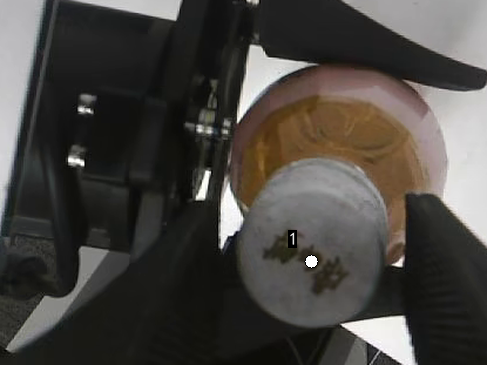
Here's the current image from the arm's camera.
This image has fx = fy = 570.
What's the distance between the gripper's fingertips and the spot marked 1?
0.016 metres
